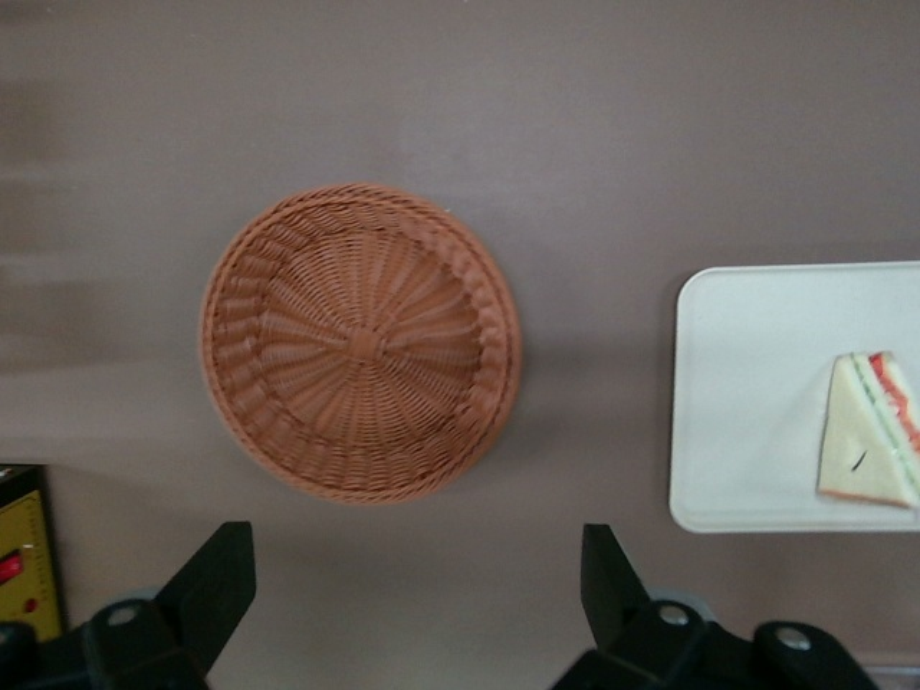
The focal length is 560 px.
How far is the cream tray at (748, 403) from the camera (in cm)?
56.2
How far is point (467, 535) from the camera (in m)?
0.586
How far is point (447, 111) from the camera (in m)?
0.507
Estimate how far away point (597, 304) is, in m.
0.532
